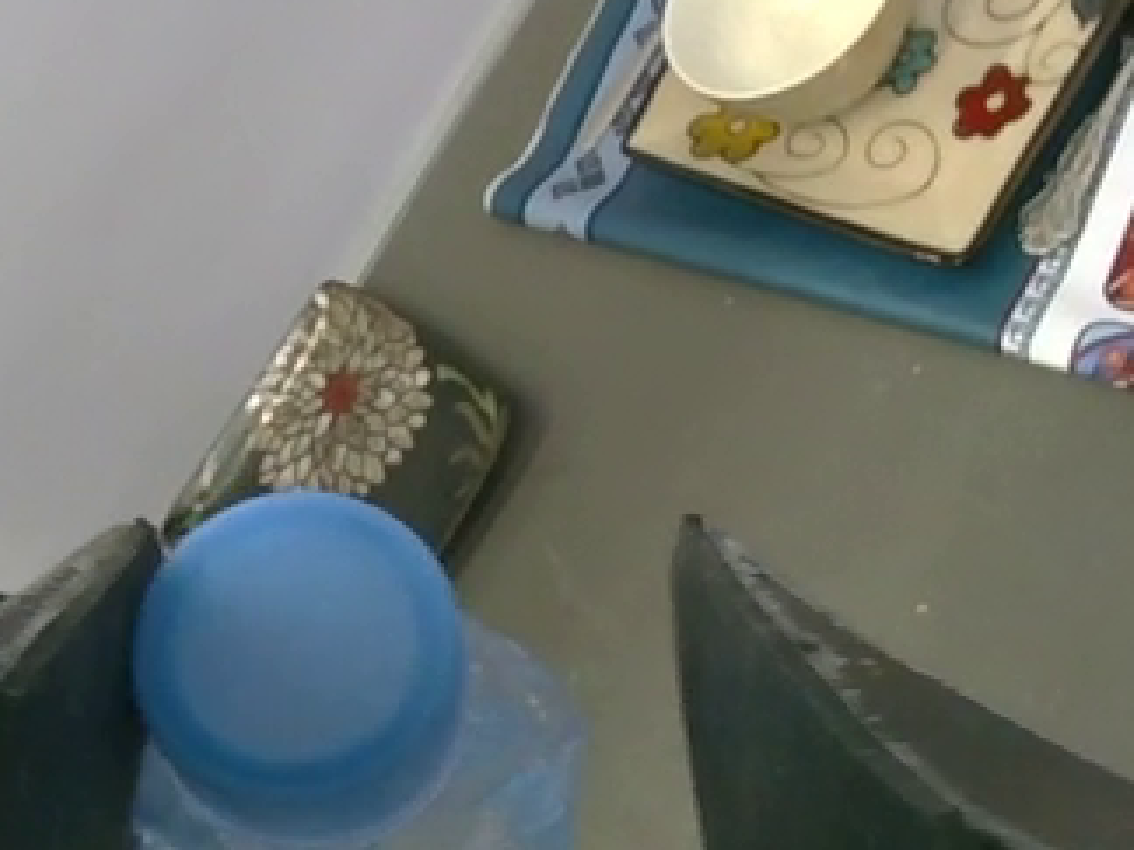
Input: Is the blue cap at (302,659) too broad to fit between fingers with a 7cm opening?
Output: No
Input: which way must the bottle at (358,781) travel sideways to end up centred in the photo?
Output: Right
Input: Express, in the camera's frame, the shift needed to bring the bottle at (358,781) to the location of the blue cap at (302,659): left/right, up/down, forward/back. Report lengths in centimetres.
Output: 0.5cm to the left, 1.1cm up, 0.2cm forward
